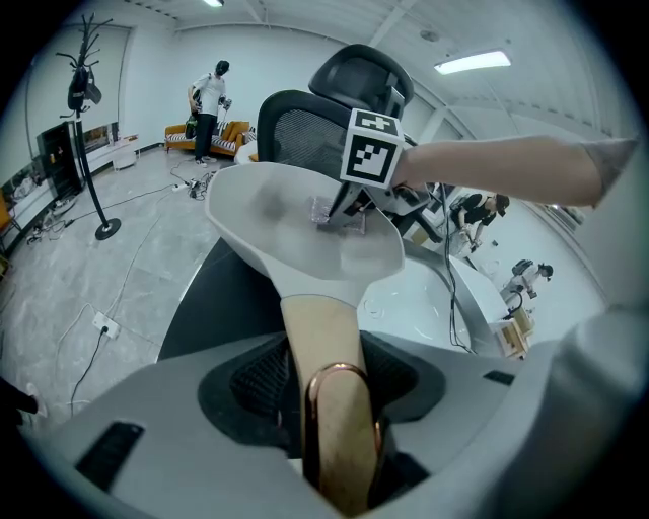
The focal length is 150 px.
How far apart are point (234, 172) and point (325, 162) in real space, point to point (millimeters)? -> about 273 mm
which is deeper point (399, 247) or point (325, 162) -> point (325, 162)
What's the camera's distance to point (199, 188) (millimeters)? -> about 1458 mm
Is it point (234, 172) or point (196, 284) that's closer to the camera? -> point (196, 284)
which one is more distant point (220, 322) or point (328, 216) -> point (328, 216)
Point (220, 322) from point (196, 284), distance (millimeters)? -> about 66 mm
